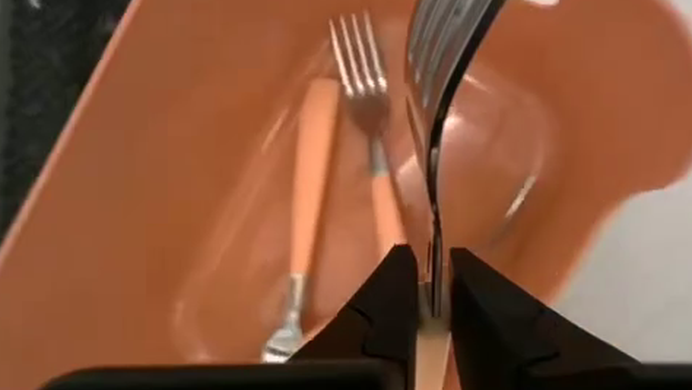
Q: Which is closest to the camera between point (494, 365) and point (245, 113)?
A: Should be point (494, 365).
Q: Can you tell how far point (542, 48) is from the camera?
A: Estimated at 21.6 centimetres.
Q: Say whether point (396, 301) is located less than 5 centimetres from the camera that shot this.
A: No.
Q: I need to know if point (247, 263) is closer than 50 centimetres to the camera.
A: Yes.
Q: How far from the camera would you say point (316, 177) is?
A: It's 28.5 centimetres away.
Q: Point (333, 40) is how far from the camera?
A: It's 27.2 centimetres away.
